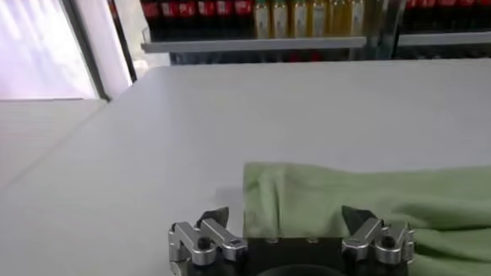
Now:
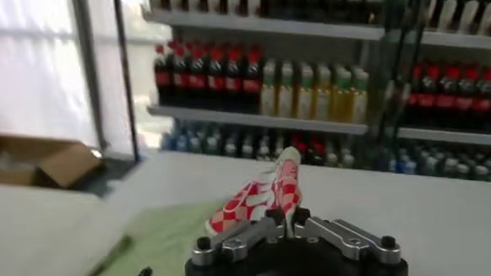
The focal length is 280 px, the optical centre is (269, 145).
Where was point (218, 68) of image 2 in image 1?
out of view
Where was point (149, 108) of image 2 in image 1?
[142, 45]
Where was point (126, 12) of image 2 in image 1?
out of view
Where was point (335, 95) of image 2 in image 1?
[331, 7]
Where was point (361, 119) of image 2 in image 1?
[359, 30]
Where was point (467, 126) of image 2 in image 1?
[471, 25]
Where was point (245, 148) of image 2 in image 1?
hidden
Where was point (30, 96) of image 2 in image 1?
[22, 57]
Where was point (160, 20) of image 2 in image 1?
out of view
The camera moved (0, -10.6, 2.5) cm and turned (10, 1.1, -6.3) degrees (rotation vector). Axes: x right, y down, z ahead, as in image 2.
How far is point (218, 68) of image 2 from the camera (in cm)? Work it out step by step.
In image 1: out of view, so can't triangulate
Estimated depth ≈ 107.3 cm
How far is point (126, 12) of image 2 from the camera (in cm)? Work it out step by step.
In image 1: out of view, so can't triangulate
Estimated depth ≈ 151.3 cm
